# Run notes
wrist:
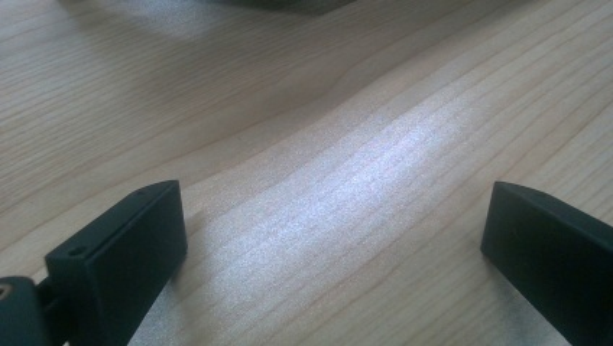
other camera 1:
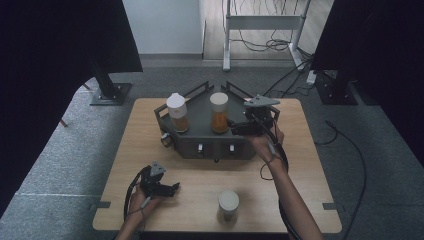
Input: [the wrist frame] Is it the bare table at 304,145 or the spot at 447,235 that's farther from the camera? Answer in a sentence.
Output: Of the bare table at 304,145 and the spot at 447,235, the camera is farther from the bare table at 304,145.
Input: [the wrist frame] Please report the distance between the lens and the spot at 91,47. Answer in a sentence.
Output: The camera is separated from the spot at 91,47 by 18.1 centimetres.
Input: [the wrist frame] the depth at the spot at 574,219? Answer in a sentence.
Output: Measured from the camera, the spot at 574,219 is 6.7 centimetres away.
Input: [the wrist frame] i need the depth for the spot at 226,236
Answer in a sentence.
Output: The spot at 226,236 appears at a camera distance of 12.5 centimetres.
